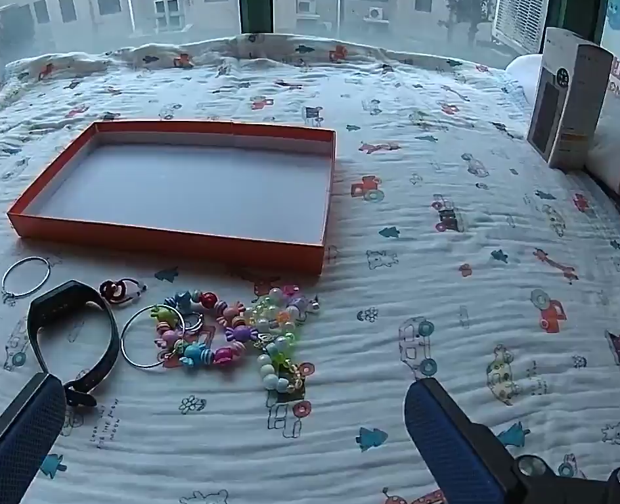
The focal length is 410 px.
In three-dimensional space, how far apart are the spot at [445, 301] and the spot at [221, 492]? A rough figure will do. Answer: 22 cm
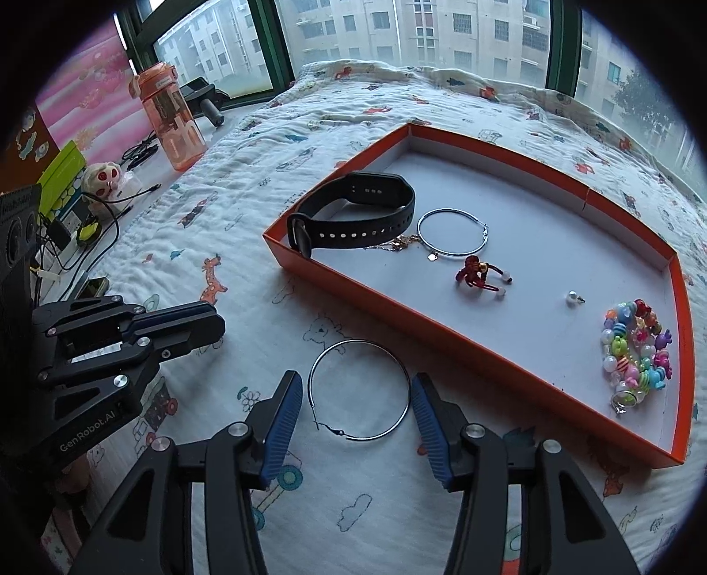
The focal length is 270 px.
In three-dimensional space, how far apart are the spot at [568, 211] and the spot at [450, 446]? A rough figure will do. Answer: 23 cm
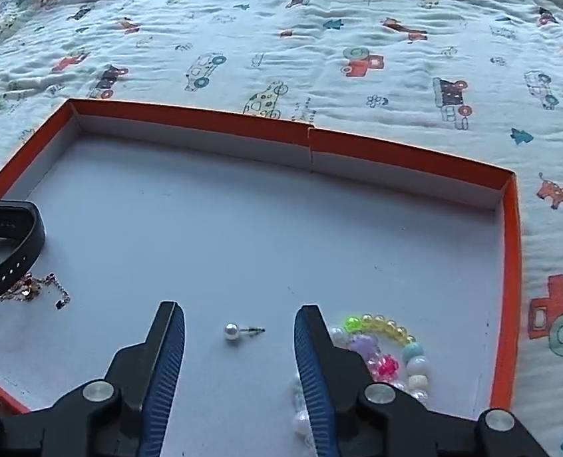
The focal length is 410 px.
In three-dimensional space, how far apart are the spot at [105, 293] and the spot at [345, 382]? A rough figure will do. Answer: 16 cm
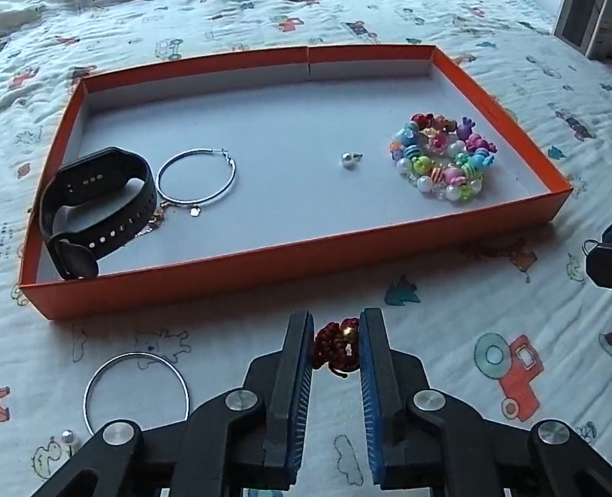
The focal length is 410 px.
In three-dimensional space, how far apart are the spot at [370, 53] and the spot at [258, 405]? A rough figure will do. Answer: 31 cm
